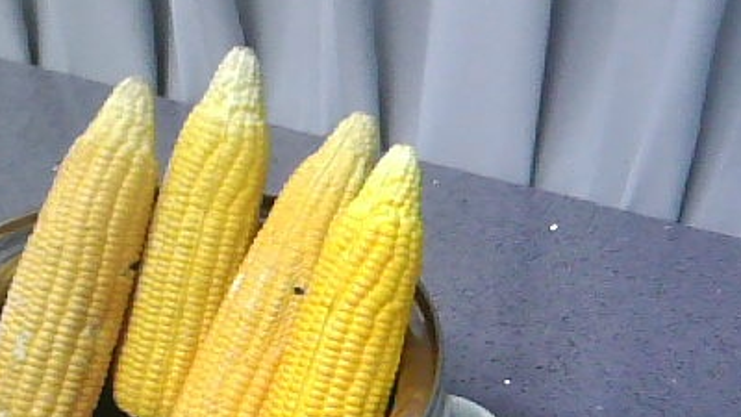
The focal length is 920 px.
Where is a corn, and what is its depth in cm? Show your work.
Position in the image: (212, 189)
Edge pixels: (153, 223), (245, 250)
Span in the image = √((245 − 153)² + (250 − 223)²) = 96 px
Physical span ≈ 4.3 cm
Depth = focal length × physical span / span in the image = 920 × 4.3 / 96 = 41.2 cm
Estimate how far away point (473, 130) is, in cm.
75.1
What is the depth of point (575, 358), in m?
0.609
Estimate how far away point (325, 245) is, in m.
0.392
